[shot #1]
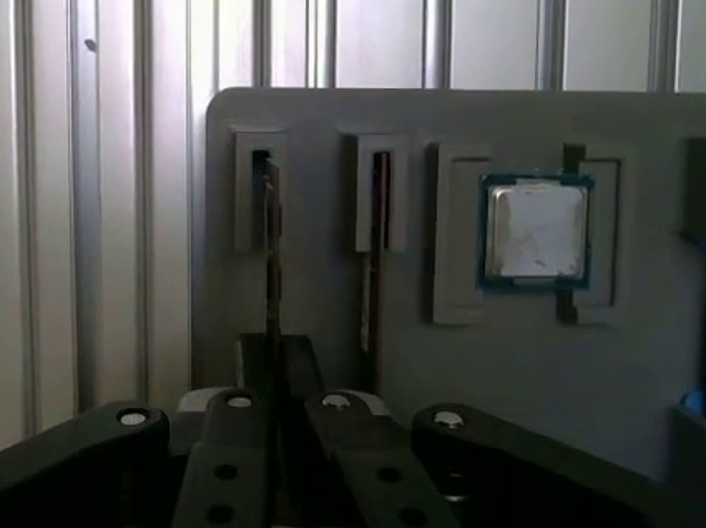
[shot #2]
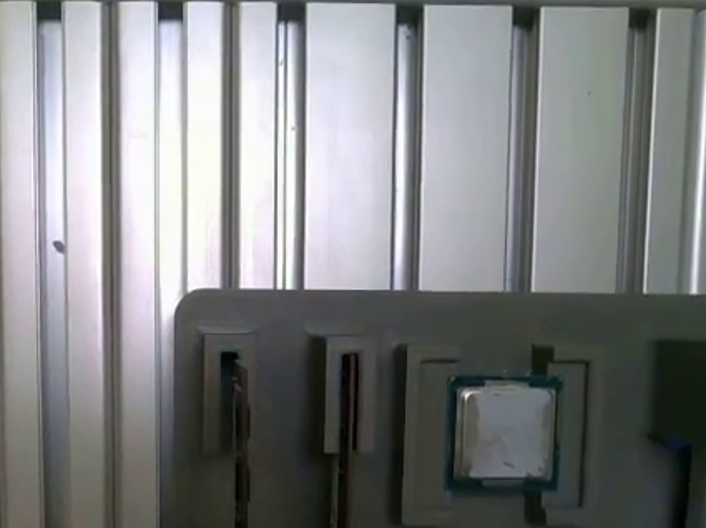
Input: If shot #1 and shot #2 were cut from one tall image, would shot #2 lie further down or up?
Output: up
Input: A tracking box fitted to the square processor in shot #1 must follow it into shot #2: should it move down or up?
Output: down
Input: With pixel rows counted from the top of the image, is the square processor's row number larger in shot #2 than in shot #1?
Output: yes
